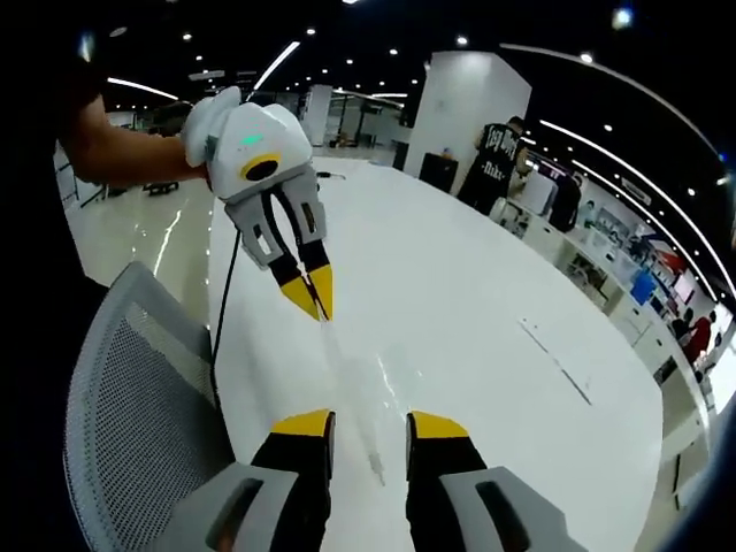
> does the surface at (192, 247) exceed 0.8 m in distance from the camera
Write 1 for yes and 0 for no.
1
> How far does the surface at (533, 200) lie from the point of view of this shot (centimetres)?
around 182.3 cm
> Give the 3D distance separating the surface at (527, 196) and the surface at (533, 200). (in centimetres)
around 7.4 cm
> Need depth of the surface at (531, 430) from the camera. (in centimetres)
around 27.1 cm
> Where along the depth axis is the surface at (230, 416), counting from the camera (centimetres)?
around 22.6 cm
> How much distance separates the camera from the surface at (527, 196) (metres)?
around 1.853 m
